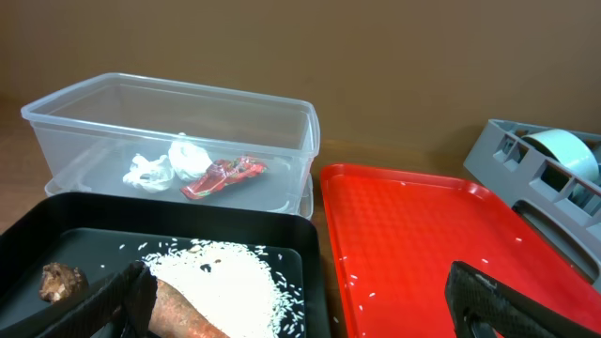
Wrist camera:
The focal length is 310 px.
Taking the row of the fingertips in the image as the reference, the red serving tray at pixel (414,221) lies above it.
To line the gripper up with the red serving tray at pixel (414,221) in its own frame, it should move 15.7 cm to the right and 17.7 cm down.
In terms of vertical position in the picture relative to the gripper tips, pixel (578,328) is further down.
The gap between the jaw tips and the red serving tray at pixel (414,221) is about 36.4 cm.
